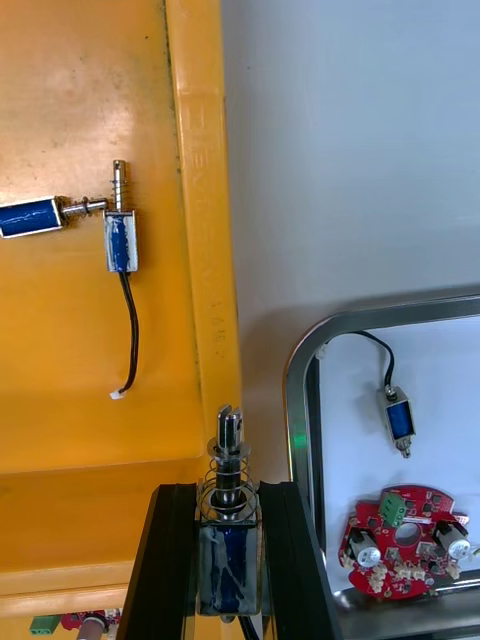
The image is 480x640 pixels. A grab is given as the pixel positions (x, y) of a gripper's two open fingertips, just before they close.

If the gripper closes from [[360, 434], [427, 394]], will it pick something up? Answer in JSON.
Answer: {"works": true}

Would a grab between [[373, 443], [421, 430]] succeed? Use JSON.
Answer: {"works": true}

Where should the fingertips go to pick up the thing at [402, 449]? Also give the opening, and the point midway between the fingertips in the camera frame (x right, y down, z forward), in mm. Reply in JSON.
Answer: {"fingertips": [[362, 417], [421, 399]], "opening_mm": 38, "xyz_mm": [100, 61, 243]}

